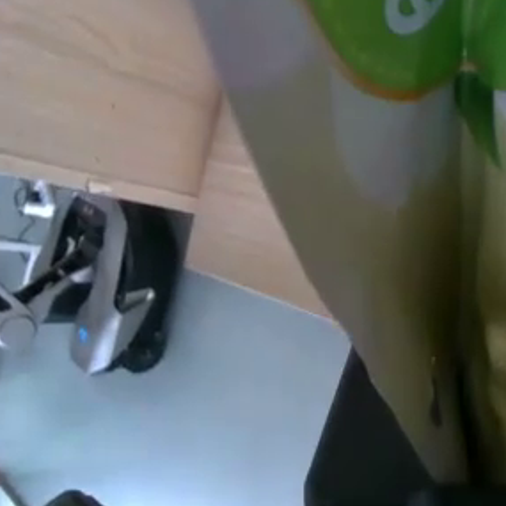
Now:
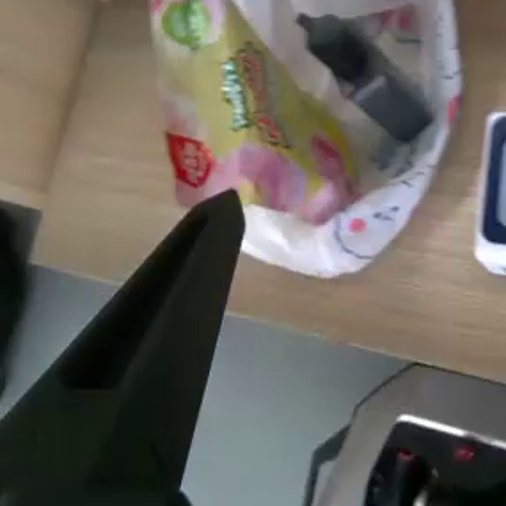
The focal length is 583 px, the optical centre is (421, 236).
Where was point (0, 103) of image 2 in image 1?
[157, 115]
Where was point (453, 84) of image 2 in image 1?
out of view
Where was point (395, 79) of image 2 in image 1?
out of view
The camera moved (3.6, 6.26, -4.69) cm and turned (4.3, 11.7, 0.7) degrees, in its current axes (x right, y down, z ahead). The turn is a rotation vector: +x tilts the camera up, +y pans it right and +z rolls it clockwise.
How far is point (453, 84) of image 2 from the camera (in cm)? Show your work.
In image 1: out of view, so can't triangulate
Estimated depth ≈ 46.8 cm
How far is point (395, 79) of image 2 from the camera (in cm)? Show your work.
In image 1: out of view, so can't triangulate
Estimated depth ≈ 44.0 cm
